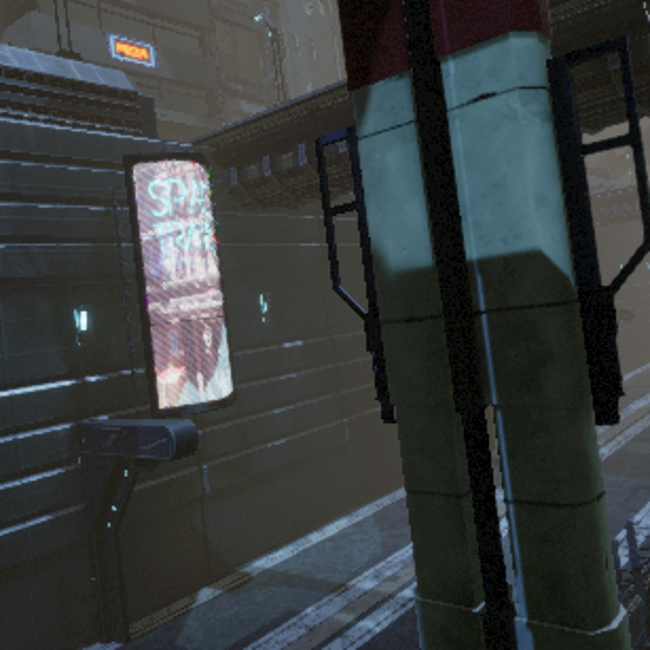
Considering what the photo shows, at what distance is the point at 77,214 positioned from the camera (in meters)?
16.3

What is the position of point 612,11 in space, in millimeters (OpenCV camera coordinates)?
(5348, -5823, 11936)

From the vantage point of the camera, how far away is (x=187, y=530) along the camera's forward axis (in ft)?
60.1

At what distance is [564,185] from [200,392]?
47.0ft

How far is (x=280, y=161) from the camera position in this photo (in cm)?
1811

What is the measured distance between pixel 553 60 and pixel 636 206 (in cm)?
3810

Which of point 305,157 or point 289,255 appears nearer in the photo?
point 305,157

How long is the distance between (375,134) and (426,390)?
2.75 meters

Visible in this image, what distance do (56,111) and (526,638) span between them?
1562 cm

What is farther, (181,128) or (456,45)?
(181,128)

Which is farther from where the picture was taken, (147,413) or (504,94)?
(147,413)

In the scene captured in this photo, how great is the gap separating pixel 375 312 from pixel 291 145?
1134 centimetres

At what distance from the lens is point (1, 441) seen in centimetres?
1476

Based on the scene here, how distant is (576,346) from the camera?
610cm

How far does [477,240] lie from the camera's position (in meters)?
6.42

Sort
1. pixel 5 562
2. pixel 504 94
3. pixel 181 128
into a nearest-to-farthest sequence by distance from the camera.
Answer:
pixel 504 94
pixel 5 562
pixel 181 128

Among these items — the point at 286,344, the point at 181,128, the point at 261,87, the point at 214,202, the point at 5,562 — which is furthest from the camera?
the point at 261,87

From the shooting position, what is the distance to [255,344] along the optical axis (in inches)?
822

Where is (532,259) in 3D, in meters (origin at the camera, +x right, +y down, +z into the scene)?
(1.91, -0.61, 6.08)

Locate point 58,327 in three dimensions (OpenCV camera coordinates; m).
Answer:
(-6.13, -0.01, 16.04)

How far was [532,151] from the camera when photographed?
6.02m

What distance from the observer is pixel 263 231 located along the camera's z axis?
2088 cm

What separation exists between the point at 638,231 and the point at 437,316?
5047cm
